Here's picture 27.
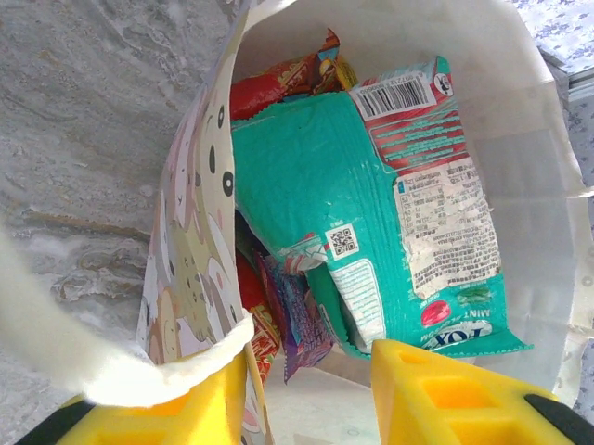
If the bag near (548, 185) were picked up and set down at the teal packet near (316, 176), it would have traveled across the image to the left.
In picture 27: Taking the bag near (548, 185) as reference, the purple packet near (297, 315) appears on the left side in the photo.
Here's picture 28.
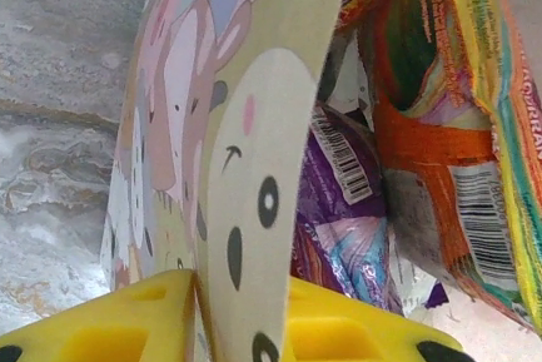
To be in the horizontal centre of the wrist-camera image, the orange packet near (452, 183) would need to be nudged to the left.
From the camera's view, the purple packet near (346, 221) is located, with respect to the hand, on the right.
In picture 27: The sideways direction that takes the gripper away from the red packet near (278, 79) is right.
